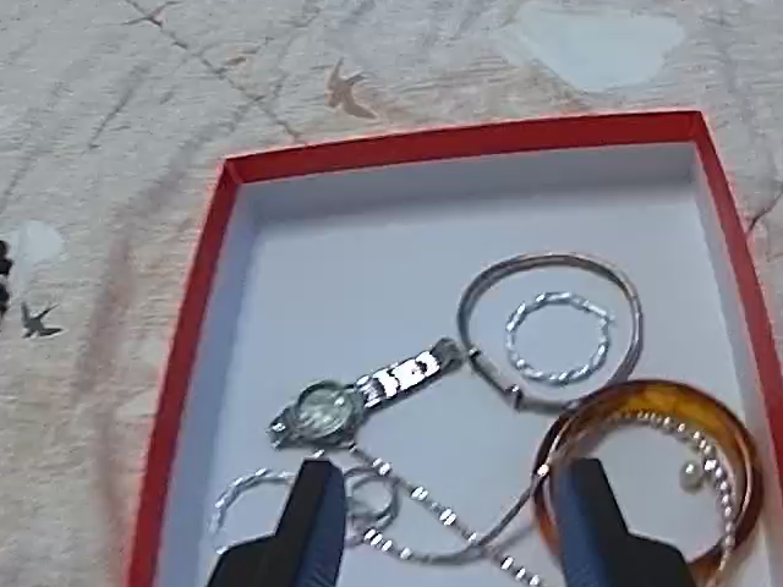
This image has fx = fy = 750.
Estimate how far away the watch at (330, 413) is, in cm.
28.5
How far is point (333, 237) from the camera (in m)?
0.326
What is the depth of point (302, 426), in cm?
27.3
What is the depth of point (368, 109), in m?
0.376
